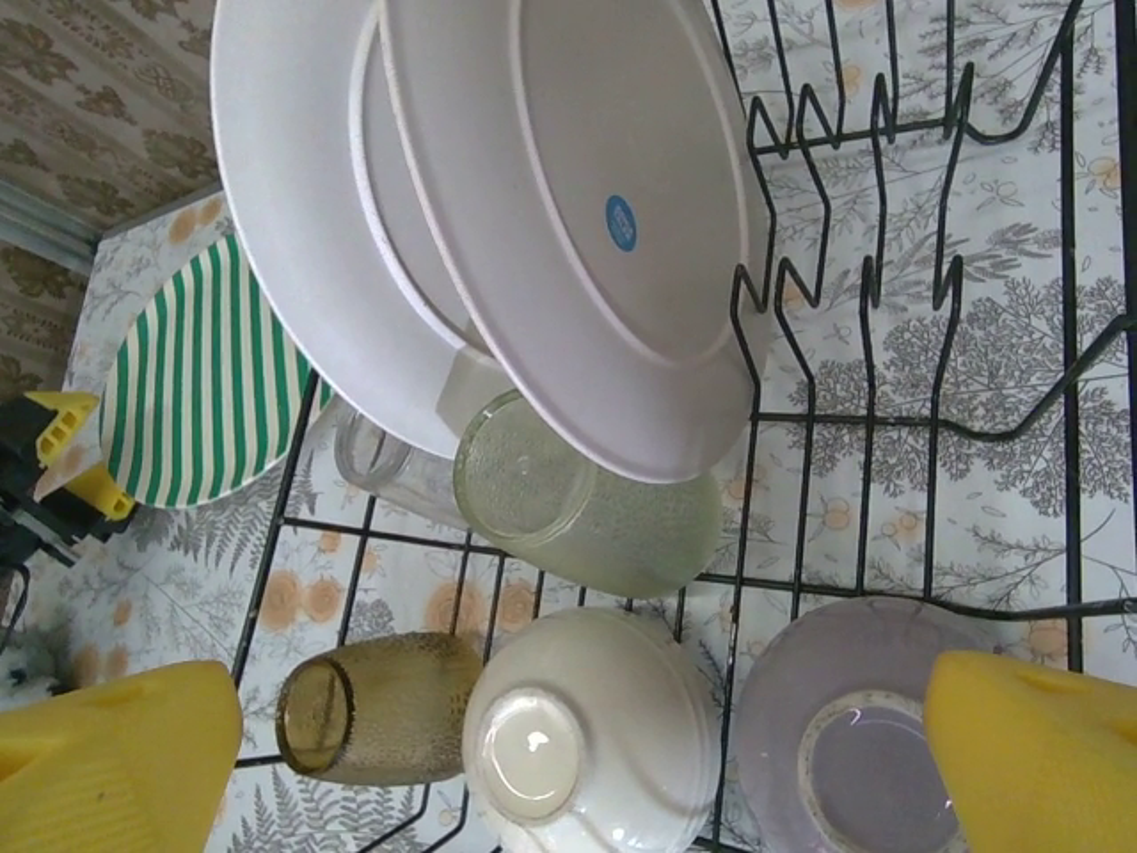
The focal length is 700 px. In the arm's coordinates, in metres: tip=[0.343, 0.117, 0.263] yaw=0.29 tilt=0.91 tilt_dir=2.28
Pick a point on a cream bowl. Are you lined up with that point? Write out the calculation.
Cream bowl: at (587, 738)
Going straight down, the gripper lands at: (807, 687)
Gap right in the picture ≈ -0.081 m
Gap up in the picture ≈ -0.016 m
Picture right, in the arm's axes = (cos(yaw), sin(yaw)) = (cos(0.29), sin(0.29)) = (0.958, 0.286)
Picture up, in the arm's axes = (-sin(yaw), cos(yaw)) = (-0.286, 0.958)
Move = gap right × picture right + gap up × picture up = -0.081 × (0.958, 0.286) + (-0.016) × (-0.286, 0.958) = (-0.073, -0.038) m
Target = tip + move = (0.343, 0.117) + (-0.073, -0.038) = (0.270, 0.079) m
Length of the move = √((-0.073)² + (-0.038)²) = 0.082 m
Lined up (within 0.02 m)? 0.082 ≥ 0.02, so no
